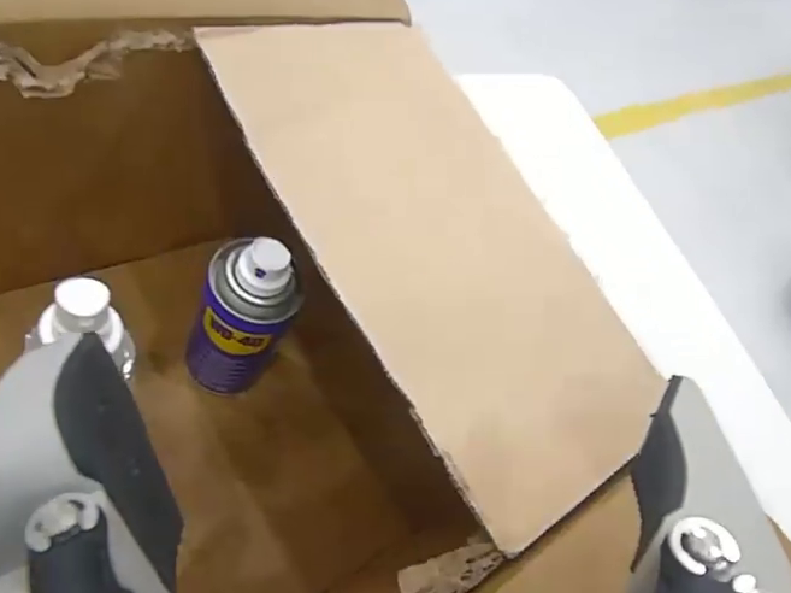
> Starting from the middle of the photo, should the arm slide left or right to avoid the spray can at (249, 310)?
Right.
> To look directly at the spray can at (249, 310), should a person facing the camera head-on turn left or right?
Right.
